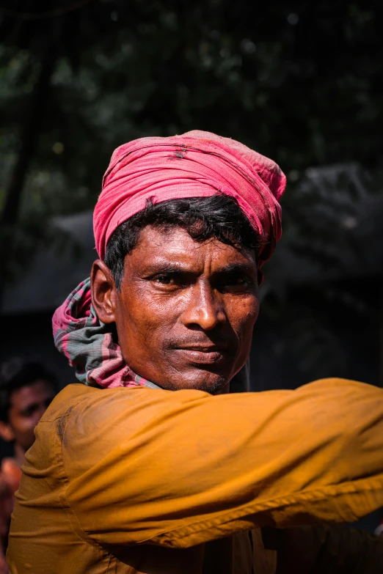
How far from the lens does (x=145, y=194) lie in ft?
6.11

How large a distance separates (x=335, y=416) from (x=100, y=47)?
15.9 ft

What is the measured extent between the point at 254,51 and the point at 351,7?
86 cm

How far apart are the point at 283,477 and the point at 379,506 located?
18cm

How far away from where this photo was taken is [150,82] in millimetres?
5988

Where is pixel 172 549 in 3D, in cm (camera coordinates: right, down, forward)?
(-4, 60, 160)

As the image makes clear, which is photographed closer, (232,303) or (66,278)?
(232,303)

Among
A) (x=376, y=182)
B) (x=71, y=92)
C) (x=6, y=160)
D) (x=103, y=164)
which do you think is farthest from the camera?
(x=6, y=160)

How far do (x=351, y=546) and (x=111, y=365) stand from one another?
1.02 m

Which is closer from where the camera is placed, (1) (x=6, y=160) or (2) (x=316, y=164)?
(2) (x=316, y=164)

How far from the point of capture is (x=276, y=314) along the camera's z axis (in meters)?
5.47

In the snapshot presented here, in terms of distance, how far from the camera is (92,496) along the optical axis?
1477mm

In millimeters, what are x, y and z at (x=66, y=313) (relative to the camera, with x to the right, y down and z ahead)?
(-371, 78, 2094)

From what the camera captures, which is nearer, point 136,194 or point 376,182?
point 136,194

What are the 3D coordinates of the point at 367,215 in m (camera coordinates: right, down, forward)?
(1.80, -0.73, 7.21)

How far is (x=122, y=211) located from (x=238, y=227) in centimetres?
32

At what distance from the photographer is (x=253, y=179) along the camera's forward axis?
195 cm

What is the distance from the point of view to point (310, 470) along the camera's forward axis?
1295mm

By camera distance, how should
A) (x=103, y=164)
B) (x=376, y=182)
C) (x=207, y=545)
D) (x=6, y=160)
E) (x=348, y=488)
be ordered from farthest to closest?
(x=6, y=160) > (x=103, y=164) > (x=376, y=182) > (x=207, y=545) > (x=348, y=488)

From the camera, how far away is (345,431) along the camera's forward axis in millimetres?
1277

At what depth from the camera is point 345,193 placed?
6.98 m

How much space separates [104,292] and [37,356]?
24.6 ft

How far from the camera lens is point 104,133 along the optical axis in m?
8.67
